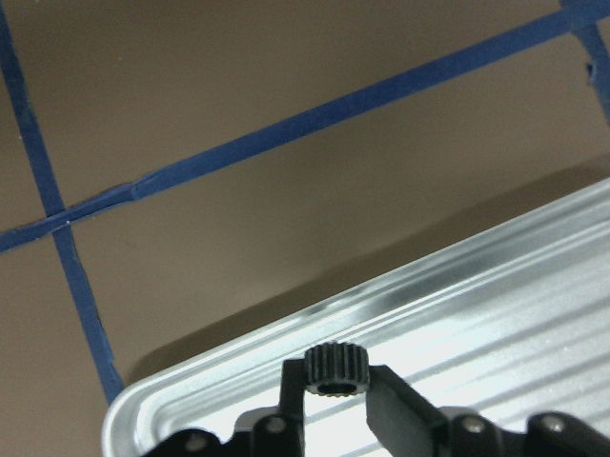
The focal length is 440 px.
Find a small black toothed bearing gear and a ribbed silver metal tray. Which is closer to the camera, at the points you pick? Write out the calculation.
Small black toothed bearing gear: pixel (335, 366), depth ≈ 14.3 cm
Ribbed silver metal tray: pixel (492, 324), depth ≈ 17.8 cm
Depths: 14.3 < 17.8
Closer: small black toothed bearing gear
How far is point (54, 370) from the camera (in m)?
0.21
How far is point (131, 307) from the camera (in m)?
0.20
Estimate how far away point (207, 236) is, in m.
0.20
